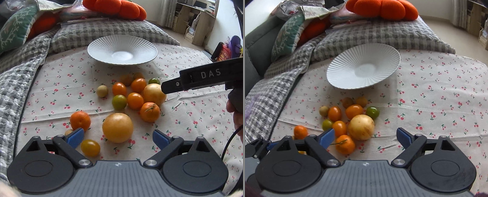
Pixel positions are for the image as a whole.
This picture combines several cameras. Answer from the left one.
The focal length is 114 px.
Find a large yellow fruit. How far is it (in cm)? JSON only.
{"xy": [117, 128], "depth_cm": 17.1}
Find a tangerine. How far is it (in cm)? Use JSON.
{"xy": [80, 119], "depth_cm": 18.3}
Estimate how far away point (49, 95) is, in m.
0.250
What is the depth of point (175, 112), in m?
0.228
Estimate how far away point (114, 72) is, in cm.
30.2
